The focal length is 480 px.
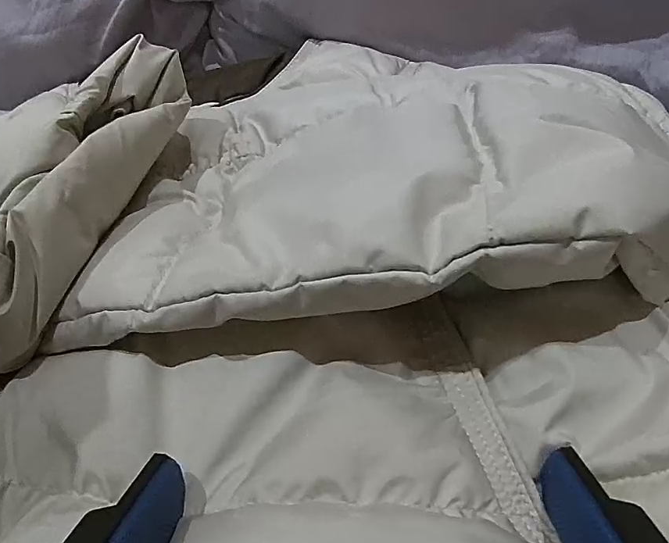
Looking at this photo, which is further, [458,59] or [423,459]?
[458,59]

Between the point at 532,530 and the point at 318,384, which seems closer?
the point at 532,530

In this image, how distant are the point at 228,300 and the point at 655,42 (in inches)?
14.80

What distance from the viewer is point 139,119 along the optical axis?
164 millimetres

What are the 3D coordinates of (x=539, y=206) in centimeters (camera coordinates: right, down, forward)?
(4.8, -1.6, 10.5)

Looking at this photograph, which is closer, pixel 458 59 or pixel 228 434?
pixel 228 434

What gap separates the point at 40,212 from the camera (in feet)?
0.41

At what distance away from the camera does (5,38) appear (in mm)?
316

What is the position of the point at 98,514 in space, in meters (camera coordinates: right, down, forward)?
(-0.047, 0.045, 0.077)

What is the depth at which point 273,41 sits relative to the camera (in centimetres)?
35.7

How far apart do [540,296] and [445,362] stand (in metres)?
0.04

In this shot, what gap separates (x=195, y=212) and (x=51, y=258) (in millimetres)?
50

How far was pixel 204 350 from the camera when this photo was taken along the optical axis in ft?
0.42

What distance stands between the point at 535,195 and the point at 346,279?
50 millimetres

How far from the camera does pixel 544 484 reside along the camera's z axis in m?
0.09

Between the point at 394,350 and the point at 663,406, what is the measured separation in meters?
0.07

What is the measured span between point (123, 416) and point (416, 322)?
83mm

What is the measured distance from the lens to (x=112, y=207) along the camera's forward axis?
15.4 cm

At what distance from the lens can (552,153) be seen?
0.384 feet

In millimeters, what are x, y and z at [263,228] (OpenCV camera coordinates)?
(-19, -12, 129)

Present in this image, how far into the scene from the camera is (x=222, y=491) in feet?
0.33

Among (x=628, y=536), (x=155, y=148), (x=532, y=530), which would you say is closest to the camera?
(x=628, y=536)

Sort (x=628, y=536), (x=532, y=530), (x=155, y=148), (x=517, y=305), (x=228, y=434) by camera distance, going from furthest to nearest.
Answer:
1. (x=155, y=148)
2. (x=517, y=305)
3. (x=228, y=434)
4. (x=532, y=530)
5. (x=628, y=536)
